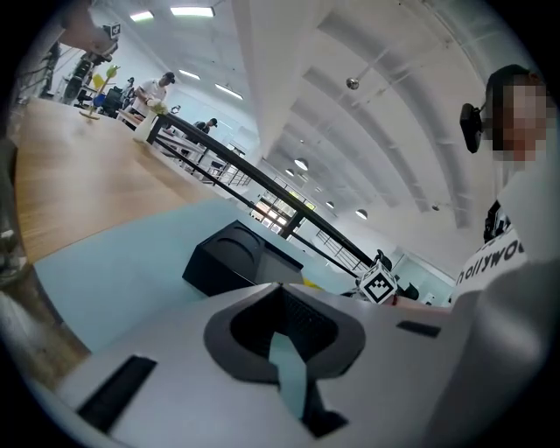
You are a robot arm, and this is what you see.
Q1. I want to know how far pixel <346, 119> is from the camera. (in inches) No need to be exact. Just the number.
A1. 110

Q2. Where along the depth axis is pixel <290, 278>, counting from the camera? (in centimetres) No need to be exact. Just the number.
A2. 32

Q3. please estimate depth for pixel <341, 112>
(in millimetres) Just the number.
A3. 2699

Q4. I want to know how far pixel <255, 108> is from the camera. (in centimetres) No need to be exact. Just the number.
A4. 227

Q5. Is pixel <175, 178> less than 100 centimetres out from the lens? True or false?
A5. True.

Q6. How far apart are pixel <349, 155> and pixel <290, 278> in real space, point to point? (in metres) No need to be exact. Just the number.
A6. 4.88

